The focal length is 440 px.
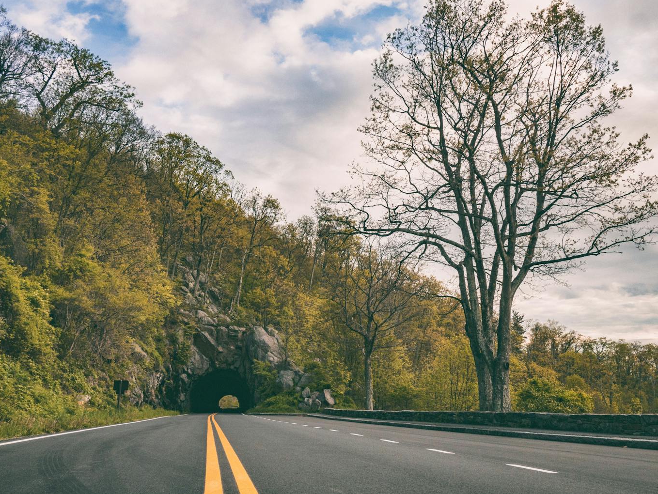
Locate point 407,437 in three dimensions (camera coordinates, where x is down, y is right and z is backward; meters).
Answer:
(4.89, 2.02, -11.34)

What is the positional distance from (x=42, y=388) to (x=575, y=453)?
21.4m

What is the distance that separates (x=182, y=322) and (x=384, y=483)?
44.1 m

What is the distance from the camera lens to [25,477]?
473cm

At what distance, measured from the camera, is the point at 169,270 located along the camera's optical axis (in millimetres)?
53392

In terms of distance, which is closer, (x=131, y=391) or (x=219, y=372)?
(x=131, y=391)

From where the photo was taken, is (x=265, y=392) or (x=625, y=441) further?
(x=265, y=392)

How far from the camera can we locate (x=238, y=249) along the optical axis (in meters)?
59.5

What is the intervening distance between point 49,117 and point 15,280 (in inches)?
562

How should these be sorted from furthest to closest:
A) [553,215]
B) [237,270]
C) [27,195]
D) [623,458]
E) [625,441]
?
[237,270], [27,195], [553,215], [625,441], [623,458]

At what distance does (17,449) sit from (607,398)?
240 feet

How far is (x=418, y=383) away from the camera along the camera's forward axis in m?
42.3

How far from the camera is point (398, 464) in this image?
19.4 ft

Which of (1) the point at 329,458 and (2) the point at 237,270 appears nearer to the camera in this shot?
(1) the point at 329,458

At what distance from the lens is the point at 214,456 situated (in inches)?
262

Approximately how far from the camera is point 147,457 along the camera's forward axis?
663cm

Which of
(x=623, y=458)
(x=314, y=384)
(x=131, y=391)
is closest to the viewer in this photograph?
(x=623, y=458)

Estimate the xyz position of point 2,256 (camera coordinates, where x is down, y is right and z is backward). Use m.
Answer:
(0.47, -16.32, -22.01)

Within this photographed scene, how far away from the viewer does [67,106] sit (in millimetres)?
30926

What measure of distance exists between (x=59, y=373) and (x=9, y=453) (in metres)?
19.7

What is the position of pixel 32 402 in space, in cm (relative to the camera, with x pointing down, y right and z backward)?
(630, -1204, -1799)

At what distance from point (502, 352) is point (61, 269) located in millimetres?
23861

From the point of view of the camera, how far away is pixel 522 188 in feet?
60.2
